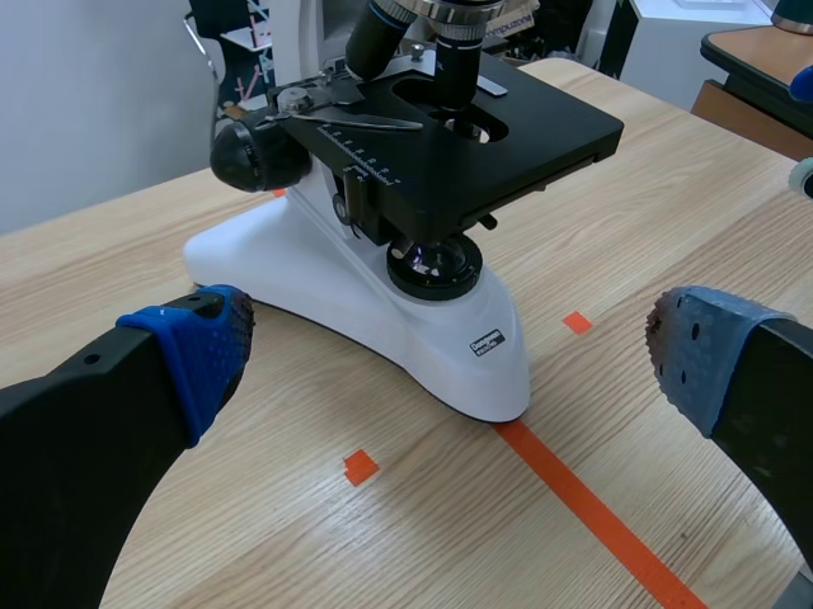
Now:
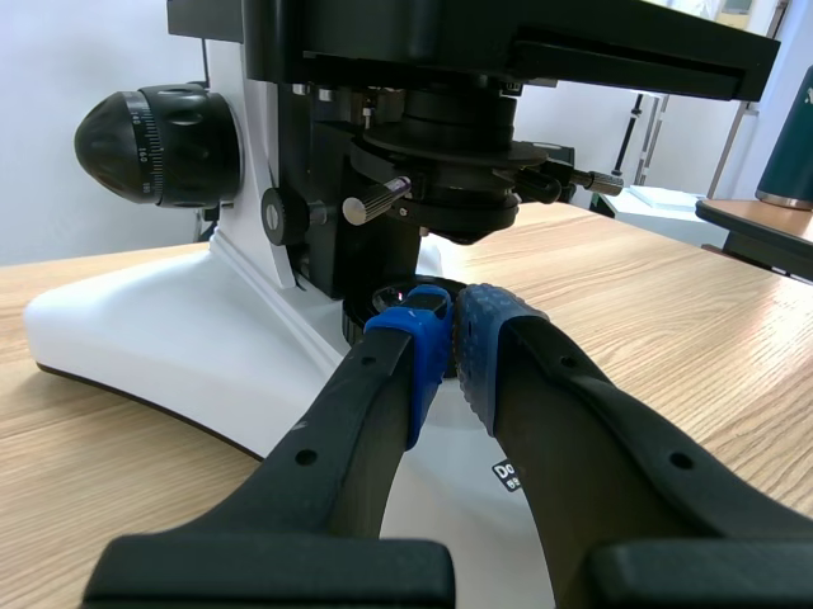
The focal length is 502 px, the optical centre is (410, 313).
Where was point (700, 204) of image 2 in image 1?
[705, 42]
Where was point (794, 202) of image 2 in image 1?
[807, 27]
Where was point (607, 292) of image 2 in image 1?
[582, 174]
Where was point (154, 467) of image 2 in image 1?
[286, 343]
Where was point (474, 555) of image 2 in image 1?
[460, 385]
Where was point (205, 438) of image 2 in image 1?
[308, 323]
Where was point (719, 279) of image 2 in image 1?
[685, 148]
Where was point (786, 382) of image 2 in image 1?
[696, 253]
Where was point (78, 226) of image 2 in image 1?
[103, 93]
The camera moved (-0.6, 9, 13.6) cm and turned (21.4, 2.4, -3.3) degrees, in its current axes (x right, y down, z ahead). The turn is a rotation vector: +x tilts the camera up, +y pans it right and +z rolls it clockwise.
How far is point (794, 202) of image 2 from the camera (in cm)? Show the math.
Same point in image 1: (807, 27)
Lens distortion: small
Without the rotation = (807, 27) rotated by (-21.4, -2.4, 3.3) degrees = (740, 263)
Parallax in y = 263 - 202 = 61 px
Pixels from centre = 263 - 313 = -50 px
Depth = (focal length * move down - pixels from centre * move ahead) / parallax = (502 * 9 - (-50) * 13.6) / 61 = (4518 - (-680)) / 61 = 5198 / 61 = 85.2 cm
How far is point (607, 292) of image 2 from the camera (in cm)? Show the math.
Same point in image 1: (582, 174)
Lens distortion: small
Without the rotation = (582, 174) rotated by (-21.4, -2.4, 3.3) degrees = (556, 375)
Parallax in y = 375 - 292 = 83 px
Pixels from centre = 375 - 313 = 62 px
Depth = (focal length * move down - pixels from centre * move ahead) / parallax = (502 * 9 - 62 * 13.6) / 83 = (4518 - 843.2) / 83 = 3674.8 / 83 = 44.3 cm
